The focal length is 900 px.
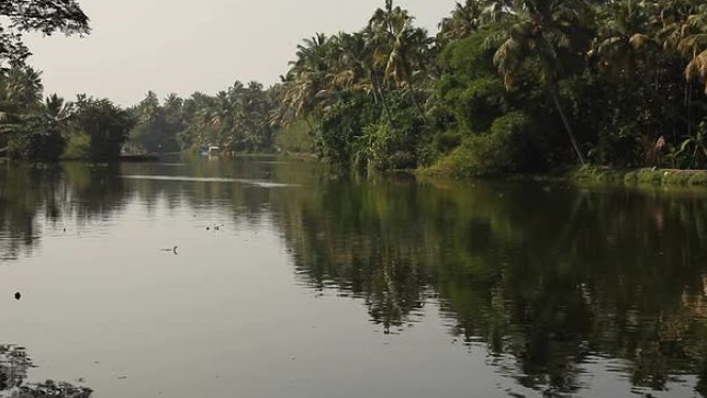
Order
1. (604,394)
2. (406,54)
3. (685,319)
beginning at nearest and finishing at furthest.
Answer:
1. (604,394)
2. (685,319)
3. (406,54)

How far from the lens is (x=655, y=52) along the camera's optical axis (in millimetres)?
55467

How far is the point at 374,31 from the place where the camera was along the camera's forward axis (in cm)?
7545

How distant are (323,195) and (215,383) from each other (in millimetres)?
36823

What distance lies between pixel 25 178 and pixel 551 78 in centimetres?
3783

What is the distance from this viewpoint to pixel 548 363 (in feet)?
44.1

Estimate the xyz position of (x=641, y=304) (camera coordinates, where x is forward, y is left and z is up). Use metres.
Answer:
(17.82, -5.69, -2.08)

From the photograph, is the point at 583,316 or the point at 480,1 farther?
the point at 480,1

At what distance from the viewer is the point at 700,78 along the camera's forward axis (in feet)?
181

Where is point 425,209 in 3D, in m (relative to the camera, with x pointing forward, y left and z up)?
(38.91, -3.10, -0.47)

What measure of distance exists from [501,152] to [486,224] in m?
29.6

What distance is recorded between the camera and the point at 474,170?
62806 mm

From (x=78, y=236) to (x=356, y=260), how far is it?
11.1 m

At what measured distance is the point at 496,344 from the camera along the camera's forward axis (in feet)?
48.1

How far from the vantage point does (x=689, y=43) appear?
49.8 metres

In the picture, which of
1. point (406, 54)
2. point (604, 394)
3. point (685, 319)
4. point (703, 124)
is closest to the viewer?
point (604, 394)

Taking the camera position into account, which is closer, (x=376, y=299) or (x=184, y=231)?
(x=376, y=299)

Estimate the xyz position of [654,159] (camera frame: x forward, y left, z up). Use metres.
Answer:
(57.33, -19.17, 2.51)

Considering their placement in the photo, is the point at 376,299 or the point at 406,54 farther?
the point at 406,54

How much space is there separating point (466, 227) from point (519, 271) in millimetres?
9793

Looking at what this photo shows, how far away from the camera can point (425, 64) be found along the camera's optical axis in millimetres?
77521

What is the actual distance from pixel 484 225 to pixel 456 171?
3232 centimetres

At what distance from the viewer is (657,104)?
5835 centimetres
